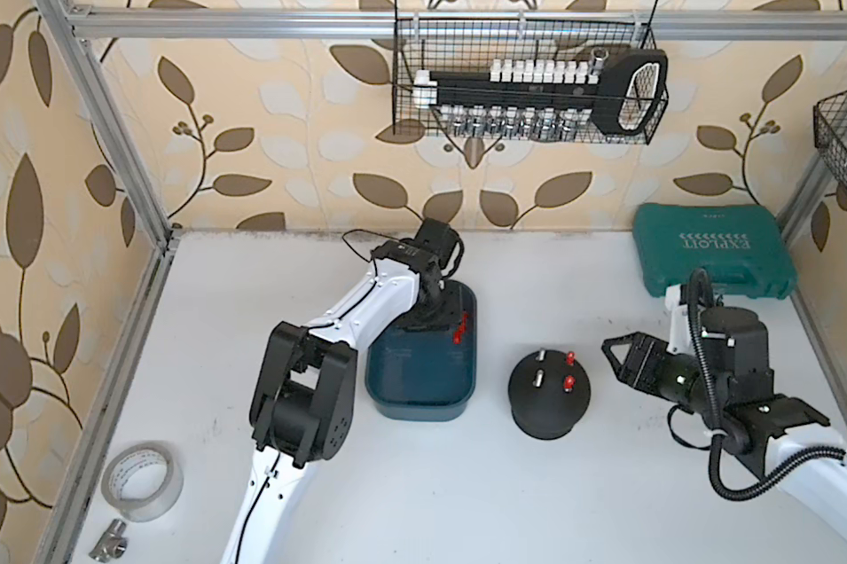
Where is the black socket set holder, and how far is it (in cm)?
(626, 90), 85.3 cm
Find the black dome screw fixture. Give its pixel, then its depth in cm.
(535, 422), 94.0 cm
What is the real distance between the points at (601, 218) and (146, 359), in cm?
84.4
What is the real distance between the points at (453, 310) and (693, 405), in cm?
38.2
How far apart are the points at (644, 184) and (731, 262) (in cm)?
20.4
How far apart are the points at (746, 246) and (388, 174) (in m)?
0.64
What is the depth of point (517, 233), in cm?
125.3
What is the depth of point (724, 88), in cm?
103.3
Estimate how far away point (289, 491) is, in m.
0.66
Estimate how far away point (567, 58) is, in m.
0.96
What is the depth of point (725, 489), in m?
0.59
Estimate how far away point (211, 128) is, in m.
1.09
